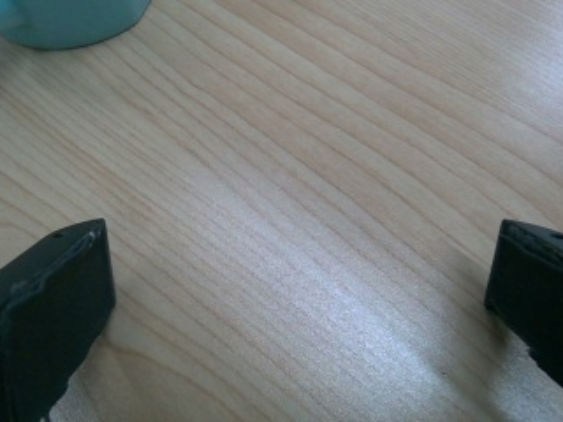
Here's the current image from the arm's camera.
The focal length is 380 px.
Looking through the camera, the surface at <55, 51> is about 0.134 m away.
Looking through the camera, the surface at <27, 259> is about 0.062 m away.
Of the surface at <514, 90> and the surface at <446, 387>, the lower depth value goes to the surface at <446, 387>.
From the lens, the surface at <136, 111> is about 0.122 m away.
